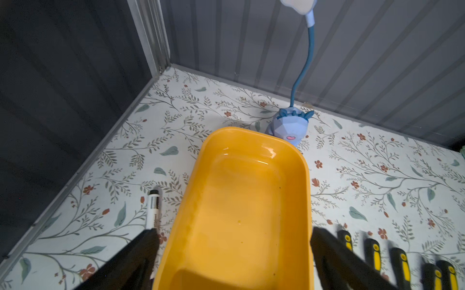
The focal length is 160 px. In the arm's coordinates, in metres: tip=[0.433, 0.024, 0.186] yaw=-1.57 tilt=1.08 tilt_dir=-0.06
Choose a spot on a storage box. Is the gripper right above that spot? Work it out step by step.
Storage box: pixel (253, 141)
Where the gripper would land: (218, 253)
Offset right in the image: about 0.050 m
Offset up in the image: about 0.150 m
Image right, in the arm's axes = (cos(yaw), sin(yaw)) = (cos(-1.57), sin(-1.57)) = (0.001, -1.000)
Image up, in the arm's axes = (-sin(yaw), cos(yaw)) = (1.000, 0.001)
Move = offset right * image right + offset up * image up = 0.050 * (0.001, -1.000) + 0.150 * (1.000, 0.001) = (0.150, -0.050) m
Target = tip + move = (0.433, 0.024) + (0.150, -0.050) = (0.583, -0.026) m
Length of the move = sqrt(0.150^2 + (-0.050)^2) = 0.158 m
Lined up (within 0.02 m)? 0.158 >= 0.02, so no
